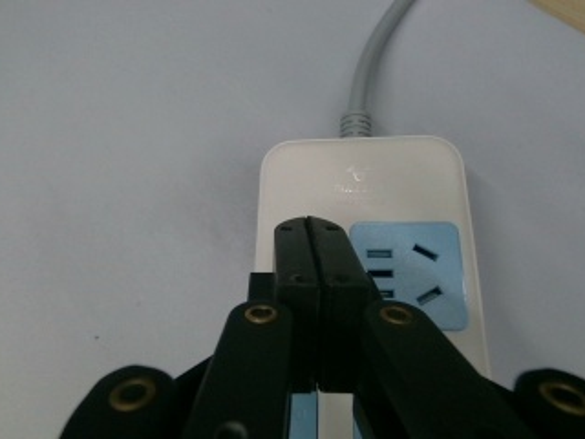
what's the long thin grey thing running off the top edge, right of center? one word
Cable
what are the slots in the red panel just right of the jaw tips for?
That panel is light blue, not red, and its slots are for power plugs.
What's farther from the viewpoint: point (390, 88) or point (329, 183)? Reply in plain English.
Point (390, 88) is the farther one.
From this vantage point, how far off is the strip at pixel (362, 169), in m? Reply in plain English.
I'd estimate 0.140 meters.
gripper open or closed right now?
Closed, jaws together
